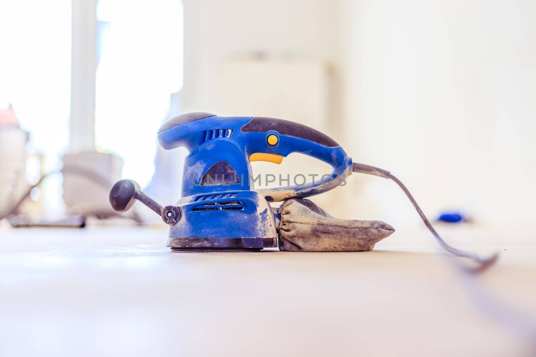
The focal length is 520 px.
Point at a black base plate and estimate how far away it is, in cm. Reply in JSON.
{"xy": [215, 250], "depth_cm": 67.6}
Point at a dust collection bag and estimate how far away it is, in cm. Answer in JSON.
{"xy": [325, 230], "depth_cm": 68.3}
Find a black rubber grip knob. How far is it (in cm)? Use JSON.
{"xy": [124, 195], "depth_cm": 65.5}
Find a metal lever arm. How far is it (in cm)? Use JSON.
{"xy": [135, 193], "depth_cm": 66.5}
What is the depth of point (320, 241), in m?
0.69
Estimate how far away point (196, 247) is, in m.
0.67
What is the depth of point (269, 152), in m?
0.72
